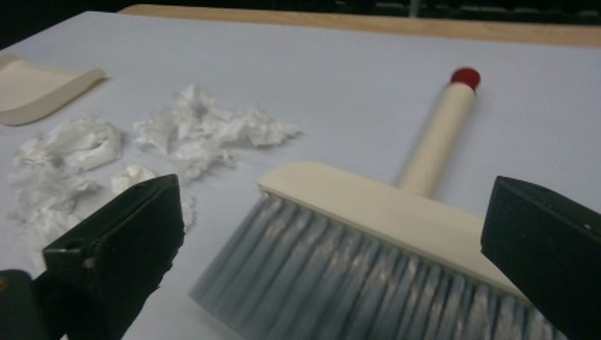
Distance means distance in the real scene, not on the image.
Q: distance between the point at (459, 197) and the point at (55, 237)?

25.5 cm

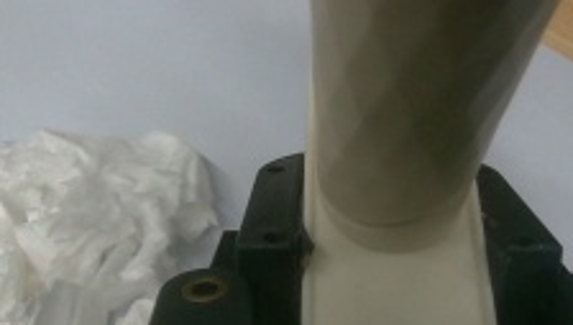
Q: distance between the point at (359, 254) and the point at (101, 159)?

11.9 cm

